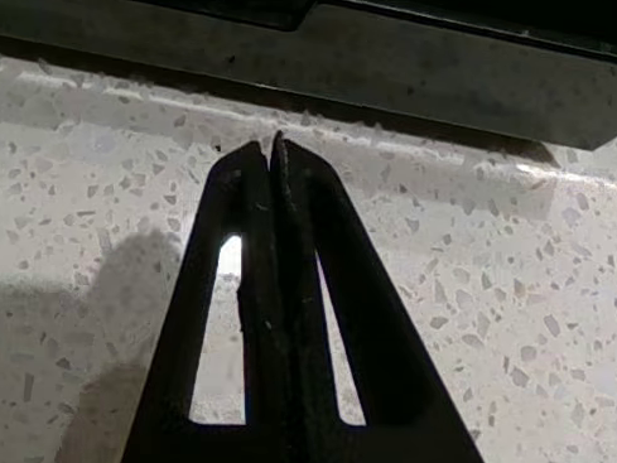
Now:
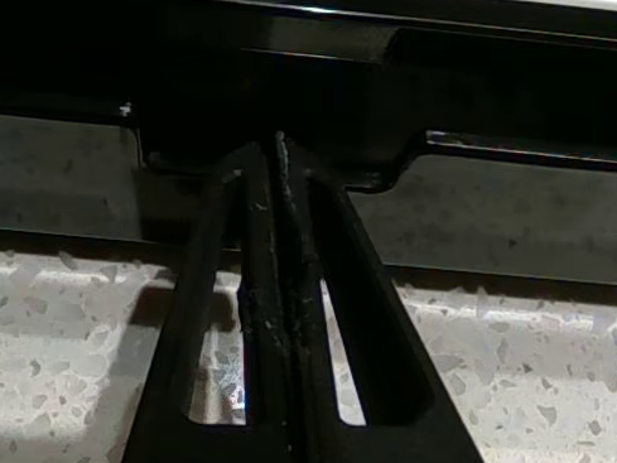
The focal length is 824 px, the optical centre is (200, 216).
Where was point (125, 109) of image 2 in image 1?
out of view
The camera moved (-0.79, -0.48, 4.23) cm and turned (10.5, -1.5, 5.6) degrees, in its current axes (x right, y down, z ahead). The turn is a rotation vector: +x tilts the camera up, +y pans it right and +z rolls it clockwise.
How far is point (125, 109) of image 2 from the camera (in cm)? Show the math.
In image 1: out of view, so can't triangulate
Estimated depth ≈ 12.7 cm
